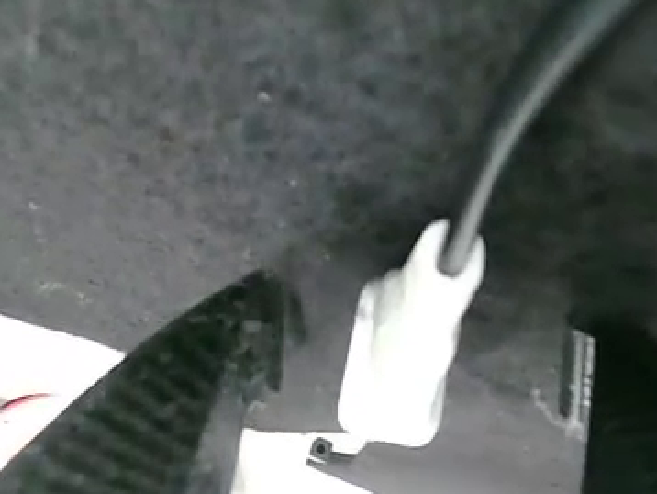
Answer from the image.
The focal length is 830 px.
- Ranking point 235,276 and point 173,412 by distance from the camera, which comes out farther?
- point 235,276
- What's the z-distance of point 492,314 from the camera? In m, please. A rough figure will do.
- 0.12 m
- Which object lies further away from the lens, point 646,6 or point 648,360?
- point 648,360
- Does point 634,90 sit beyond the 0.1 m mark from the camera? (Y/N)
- N
